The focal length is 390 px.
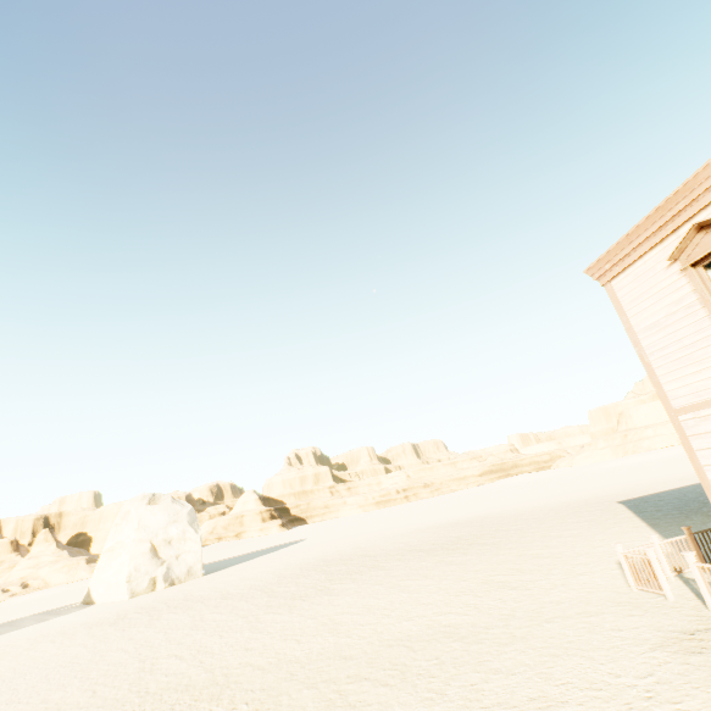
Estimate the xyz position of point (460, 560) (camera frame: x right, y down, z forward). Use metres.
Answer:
(4.51, 8.84, 17.10)

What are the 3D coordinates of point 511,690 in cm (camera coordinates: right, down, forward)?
(248, 535, 638)

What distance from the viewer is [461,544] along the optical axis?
21.0 m

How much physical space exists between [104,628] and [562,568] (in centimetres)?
2003

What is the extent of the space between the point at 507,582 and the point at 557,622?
3994mm

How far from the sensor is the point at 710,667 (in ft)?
19.5

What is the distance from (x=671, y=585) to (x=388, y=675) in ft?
22.9

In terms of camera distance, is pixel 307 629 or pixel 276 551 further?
pixel 276 551

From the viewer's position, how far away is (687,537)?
10081mm

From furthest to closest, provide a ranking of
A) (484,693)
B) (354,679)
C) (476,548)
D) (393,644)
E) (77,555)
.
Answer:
(77,555) → (476,548) → (393,644) → (354,679) → (484,693)

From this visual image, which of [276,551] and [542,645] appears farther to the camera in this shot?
[276,551]

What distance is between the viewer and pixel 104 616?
2168 cm

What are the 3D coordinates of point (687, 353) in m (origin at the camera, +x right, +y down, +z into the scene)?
(6.08, -0.04, 7.25)

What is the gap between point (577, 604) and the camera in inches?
371

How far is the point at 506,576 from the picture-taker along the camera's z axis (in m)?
13.1

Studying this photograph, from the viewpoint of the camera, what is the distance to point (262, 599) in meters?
17.5

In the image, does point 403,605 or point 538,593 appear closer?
point 538,593

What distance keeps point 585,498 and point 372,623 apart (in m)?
25.9

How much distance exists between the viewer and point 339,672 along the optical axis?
8.35 meters

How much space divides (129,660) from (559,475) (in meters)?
78.9

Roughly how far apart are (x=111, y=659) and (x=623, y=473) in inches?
2051

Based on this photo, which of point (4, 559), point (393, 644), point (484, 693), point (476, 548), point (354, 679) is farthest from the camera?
point (4, 559)

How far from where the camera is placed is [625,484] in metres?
34.1
